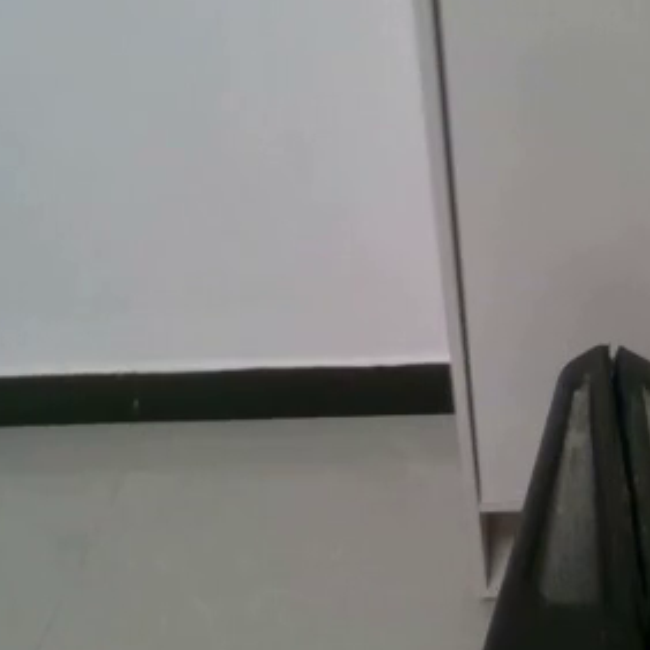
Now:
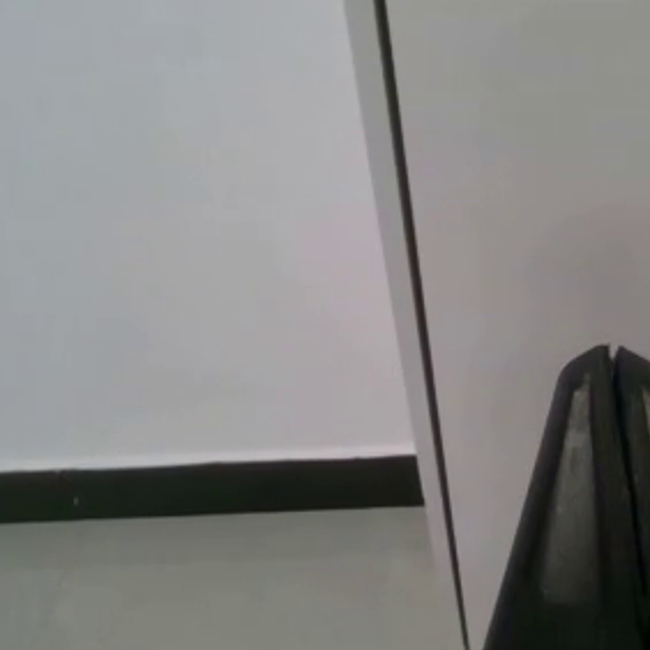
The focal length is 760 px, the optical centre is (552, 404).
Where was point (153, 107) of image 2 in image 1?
[227, 40]
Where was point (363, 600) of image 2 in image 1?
[388, 486]
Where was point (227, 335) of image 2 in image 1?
[276, 247]
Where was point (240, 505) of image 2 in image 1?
[279, 409]
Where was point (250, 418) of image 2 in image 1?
[291, 326]
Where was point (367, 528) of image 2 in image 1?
[390, 430]
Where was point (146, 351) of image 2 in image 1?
[206, 261]
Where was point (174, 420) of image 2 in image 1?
[225, 328]
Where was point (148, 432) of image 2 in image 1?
[202, 338]
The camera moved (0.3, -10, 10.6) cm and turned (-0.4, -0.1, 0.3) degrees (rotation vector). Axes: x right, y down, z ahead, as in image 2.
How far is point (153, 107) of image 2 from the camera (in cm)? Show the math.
Match in image 1: (227, 40)
Lens distortion: small
Corrected for the turn = (227, 40) rotated by (0.4, 0.1, -0.3) degrees = (226, 35)
Parallax in x = 226 - 153 = 73 px
Pixels from centre = 226 - 552 = -326 px
Depth = (focal length × move right - pixels from centre × move ahead) / parallax = (760 × 0.3 - (-326) × 10.6) / 73 = (228 - (-3455.6)) / 73 = 3683.6 / 73 = 50.5 cm
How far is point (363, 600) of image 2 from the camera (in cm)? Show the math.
Match in image 1: (388, 486)
Lens distortion: small
Corrected for the turn = (388, 486) rotated by (0.4, 0.1, -0.3) degrees = (390, 481)
Parallax in y = 481 - 600 = -119 px
Pixels from centre = 481 - 404 = 77 px
Depth = (focal length × move down - pixels from centre × move ahead) / parallax = (760 × (-10) - 77 × 10.6) / (-119) = (-7600 - 816.2) / (-119) = -8416.2 / (-119) = 70.7 cm
